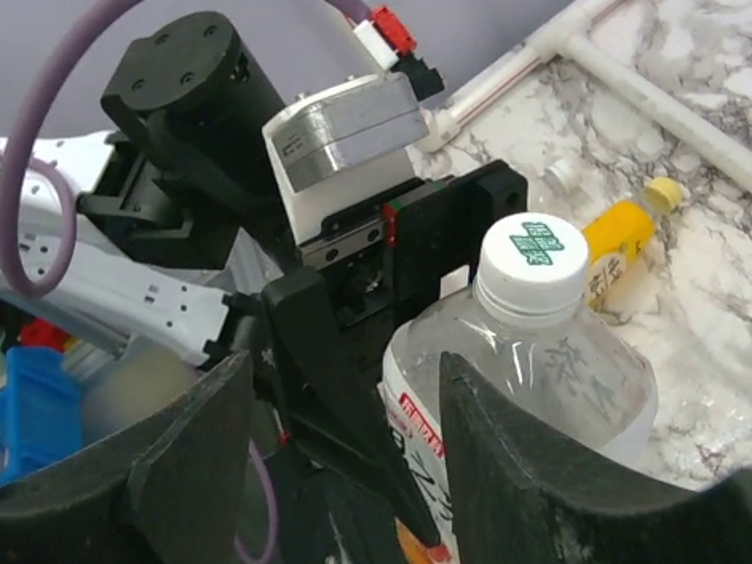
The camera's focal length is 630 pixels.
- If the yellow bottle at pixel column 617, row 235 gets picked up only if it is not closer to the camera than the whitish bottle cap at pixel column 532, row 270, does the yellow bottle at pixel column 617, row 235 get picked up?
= yes
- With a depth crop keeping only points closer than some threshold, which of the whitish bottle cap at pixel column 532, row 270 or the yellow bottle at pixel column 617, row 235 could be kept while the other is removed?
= the whitish bottle cap
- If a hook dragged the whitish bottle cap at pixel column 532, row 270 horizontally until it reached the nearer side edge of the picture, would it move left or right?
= right
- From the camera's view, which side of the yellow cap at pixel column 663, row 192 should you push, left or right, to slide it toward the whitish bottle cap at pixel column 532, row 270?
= right
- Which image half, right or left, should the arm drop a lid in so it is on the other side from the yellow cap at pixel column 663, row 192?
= left
